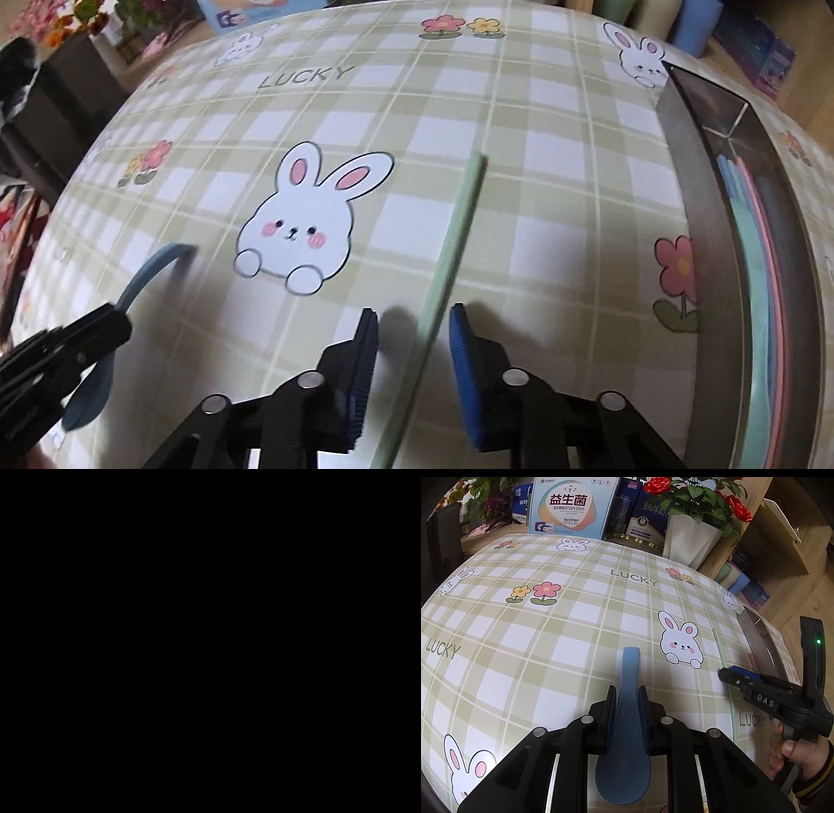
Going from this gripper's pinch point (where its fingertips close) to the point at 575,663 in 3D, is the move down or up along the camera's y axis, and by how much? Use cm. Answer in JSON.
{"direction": "up", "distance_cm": 2.0}

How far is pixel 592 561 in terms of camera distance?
0.917 feet

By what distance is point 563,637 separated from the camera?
6.51 inches

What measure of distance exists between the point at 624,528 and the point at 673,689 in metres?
0.650

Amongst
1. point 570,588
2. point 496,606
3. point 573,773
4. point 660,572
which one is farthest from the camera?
point 660,572

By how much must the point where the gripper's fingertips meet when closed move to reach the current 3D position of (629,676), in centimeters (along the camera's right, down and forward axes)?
(0.3, -1.0, 0.9)

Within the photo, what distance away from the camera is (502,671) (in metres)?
0.121

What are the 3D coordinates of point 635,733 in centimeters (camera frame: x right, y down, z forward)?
(0.6, 5.6, 9.5)

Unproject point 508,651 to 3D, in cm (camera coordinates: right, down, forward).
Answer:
(-12.4, 0.3, 13.4)

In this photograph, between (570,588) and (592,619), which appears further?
(570,588)

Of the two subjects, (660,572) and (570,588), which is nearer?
(570,588)

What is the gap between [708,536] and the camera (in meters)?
0.306

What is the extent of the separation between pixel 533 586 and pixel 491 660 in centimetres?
13.0

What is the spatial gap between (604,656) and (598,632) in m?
0.032

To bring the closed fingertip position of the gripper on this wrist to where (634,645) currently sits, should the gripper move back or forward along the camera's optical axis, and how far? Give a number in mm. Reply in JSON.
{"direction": "forward", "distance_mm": 57}

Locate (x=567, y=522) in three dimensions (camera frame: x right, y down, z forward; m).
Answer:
(-0.187, -0.402, 0.363)

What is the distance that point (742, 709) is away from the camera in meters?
0.181

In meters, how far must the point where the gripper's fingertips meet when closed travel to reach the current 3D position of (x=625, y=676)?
0.013

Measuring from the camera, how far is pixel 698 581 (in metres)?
0.375

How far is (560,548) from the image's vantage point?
0.288 metres

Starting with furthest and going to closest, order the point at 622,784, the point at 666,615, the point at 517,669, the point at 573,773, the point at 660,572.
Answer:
the point at 660,572 → the point at 666,615 → the point at 517,669 → the point at 622,784 → the point at 573,773

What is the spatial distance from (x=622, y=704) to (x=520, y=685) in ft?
0.314

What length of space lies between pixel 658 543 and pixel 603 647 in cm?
62.1

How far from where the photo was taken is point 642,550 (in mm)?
470

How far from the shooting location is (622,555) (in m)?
0.333

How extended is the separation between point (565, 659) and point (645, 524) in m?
0.647

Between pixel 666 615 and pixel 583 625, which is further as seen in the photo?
pixel 666 615
